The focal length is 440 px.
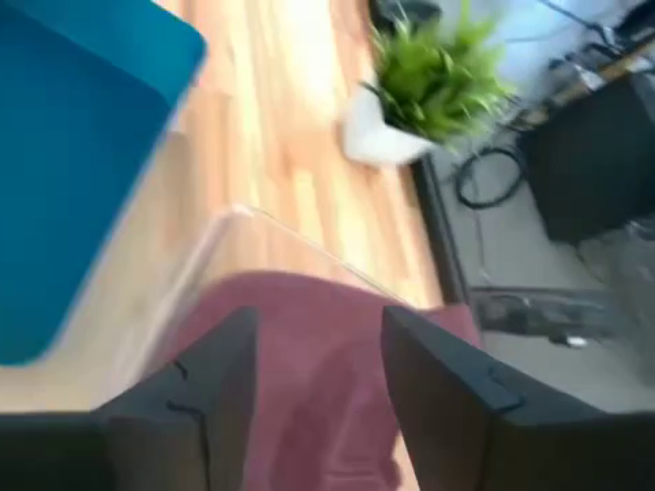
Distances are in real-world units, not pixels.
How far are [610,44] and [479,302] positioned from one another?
123.39 inches

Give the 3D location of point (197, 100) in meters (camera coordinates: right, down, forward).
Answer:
(-0.114, -0.127, 0.377)

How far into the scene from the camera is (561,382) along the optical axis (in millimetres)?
1994

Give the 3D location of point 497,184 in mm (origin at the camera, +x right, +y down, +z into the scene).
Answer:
(798, -289, 2188)

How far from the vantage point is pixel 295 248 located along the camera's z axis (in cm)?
38.0

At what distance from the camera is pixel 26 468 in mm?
33

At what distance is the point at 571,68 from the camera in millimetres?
3199

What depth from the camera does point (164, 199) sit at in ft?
1.072

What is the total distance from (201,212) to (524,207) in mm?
2247

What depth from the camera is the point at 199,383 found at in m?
0.063

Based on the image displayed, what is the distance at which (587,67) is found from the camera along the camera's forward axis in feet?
10.739

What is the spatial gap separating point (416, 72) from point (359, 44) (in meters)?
0.200

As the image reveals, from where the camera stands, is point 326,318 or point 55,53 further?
point 55,53

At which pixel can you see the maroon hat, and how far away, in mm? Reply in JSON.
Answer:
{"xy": [319, 347], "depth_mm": 229}

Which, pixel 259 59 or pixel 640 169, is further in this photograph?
pixel 640 169

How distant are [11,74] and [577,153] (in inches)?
94.50

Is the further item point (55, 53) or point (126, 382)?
point (55, 53)

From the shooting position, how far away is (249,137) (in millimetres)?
395
